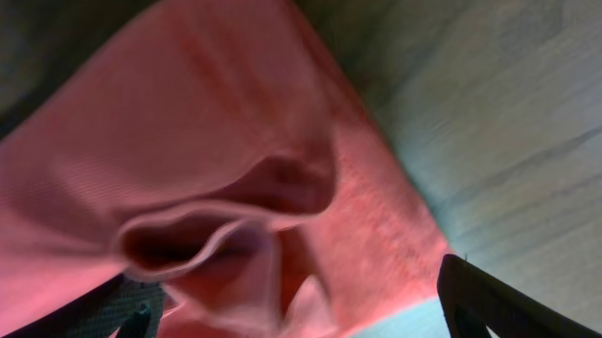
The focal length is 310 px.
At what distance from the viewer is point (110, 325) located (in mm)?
71

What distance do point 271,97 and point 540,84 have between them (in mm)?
88

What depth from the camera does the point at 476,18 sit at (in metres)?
0.087

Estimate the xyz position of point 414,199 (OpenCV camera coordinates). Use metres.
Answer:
(0.043, 0.012, 0.118)

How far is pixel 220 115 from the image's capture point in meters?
0.085

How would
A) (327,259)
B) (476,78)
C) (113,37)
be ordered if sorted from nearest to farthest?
(113,37) → (476,78) → (327,259)

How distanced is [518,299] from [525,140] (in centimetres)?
6.9

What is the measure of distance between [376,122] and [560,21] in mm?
60

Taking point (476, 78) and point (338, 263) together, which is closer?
point (476, 78)

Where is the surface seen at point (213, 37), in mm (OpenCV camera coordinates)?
(-22, -32, 76)

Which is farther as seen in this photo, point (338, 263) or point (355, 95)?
point (338, 263)

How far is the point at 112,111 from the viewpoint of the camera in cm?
8.0

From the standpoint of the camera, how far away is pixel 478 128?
0.107m

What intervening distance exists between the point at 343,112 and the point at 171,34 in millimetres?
51

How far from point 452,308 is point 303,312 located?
0.226ft

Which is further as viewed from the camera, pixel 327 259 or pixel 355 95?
pixel 327 259

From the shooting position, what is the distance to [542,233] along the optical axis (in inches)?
5.55

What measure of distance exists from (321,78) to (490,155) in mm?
71

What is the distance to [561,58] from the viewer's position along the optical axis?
97mm

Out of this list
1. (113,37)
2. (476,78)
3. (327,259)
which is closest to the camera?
(113,37)

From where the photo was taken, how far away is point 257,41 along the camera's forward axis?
3.09 inches

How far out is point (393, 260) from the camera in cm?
13.2

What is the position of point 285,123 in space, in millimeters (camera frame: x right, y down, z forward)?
(-5, -13, 91)
